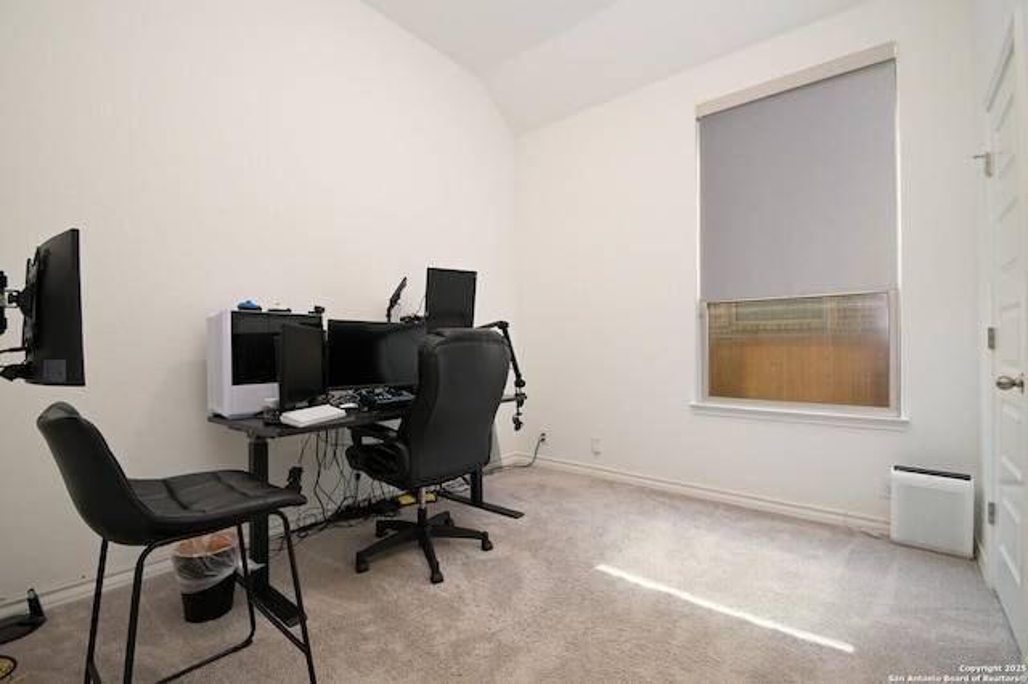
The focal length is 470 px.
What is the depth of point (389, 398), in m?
2.67
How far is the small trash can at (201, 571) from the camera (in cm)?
191.4
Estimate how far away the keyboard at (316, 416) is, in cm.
209.8
